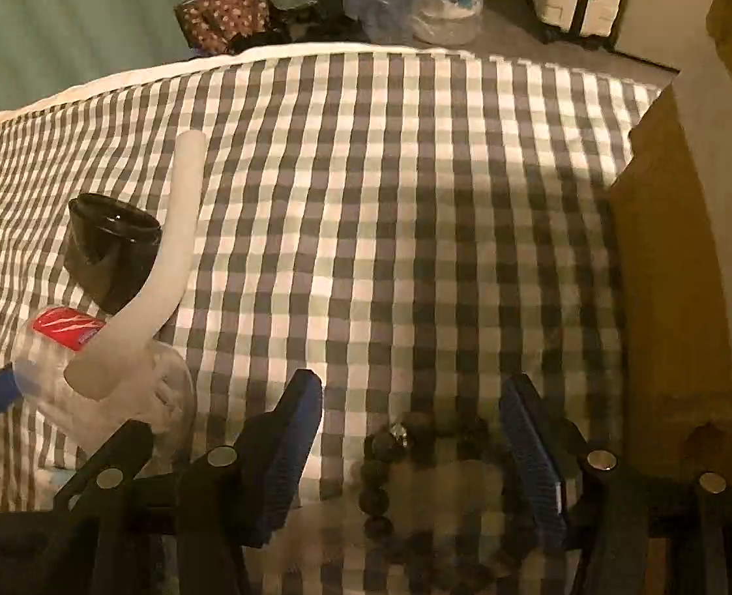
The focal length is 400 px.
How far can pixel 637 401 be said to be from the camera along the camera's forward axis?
0.13 metres

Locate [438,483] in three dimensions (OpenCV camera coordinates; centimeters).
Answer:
(2.7, 7.6, 14.9)

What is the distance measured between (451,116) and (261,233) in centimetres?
12.1

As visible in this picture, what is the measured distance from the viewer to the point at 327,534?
0.481 ft

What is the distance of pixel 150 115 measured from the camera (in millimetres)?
237

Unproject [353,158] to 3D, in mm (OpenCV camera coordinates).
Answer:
(-8, -74, 206)

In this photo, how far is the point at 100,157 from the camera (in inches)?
9.36

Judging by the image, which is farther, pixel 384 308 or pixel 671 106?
pixel 384 308

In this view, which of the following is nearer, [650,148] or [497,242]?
[650,148]

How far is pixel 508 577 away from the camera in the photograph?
0.13 m

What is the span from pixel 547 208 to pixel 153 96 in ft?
0.90

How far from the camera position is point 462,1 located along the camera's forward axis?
973mm

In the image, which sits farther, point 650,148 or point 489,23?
point 489,23

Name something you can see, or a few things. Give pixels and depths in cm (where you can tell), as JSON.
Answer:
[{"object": "dark bead bracelet", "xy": [405, 496]}, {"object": "cloth", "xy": [414, 203], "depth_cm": 19.2}]

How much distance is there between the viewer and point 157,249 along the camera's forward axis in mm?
199

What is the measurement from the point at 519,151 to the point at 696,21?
1492 millimetres

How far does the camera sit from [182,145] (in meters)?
0.22

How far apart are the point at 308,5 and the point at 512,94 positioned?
1.50 m
